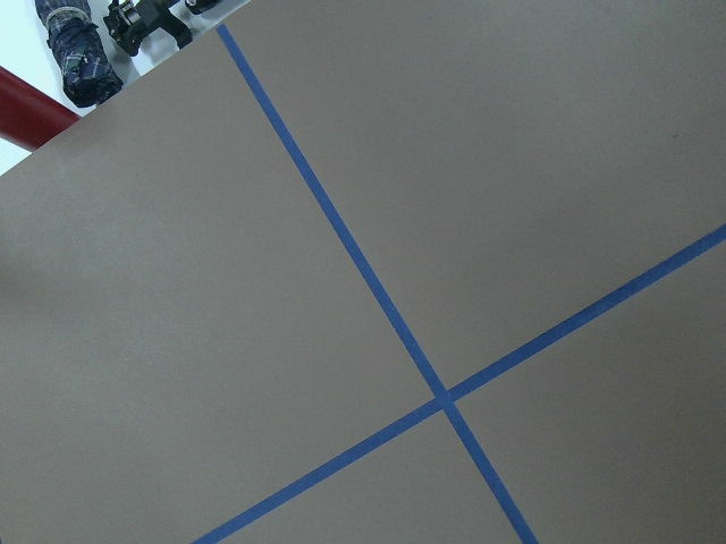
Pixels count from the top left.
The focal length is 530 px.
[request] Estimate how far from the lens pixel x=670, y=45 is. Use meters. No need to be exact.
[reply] 0.42 m.
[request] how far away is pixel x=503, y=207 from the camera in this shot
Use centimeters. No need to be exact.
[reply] 42 cm.
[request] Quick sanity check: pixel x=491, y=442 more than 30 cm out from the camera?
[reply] Yes.
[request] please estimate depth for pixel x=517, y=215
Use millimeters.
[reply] 419 mm.
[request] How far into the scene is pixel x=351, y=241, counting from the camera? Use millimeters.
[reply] 441 mm.
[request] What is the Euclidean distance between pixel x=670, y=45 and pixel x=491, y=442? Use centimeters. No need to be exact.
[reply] 34 cm.
